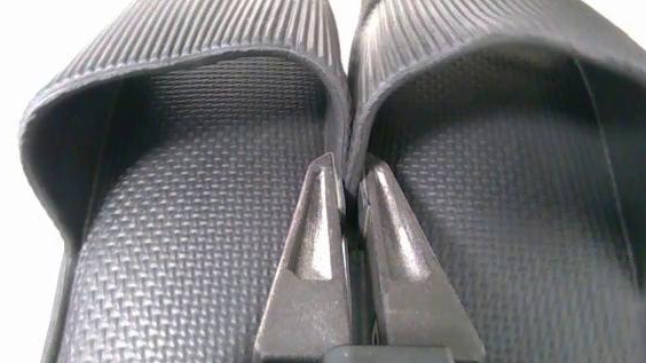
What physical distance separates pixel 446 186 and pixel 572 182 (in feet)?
0.10

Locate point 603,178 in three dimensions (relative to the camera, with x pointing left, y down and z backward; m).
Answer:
(-0.071, -0.001, -0.095)

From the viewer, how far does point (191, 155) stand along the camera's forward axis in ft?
0.33

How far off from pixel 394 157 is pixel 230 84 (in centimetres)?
5.1

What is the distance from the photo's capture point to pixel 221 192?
94 mm

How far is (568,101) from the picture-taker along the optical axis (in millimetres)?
103

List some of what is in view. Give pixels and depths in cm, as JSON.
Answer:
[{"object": "black slippers", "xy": [186, 279], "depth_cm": 8.4}]

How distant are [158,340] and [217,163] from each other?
4.4 centimetres

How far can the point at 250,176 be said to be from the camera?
97mm

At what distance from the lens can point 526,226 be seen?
0.292ft

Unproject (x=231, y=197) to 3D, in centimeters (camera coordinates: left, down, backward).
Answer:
(2.3, 0.4, -9.4)

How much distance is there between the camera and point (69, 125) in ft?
0.29

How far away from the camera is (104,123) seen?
99 mm

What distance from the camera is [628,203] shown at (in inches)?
3.50

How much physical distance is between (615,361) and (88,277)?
11.5cm
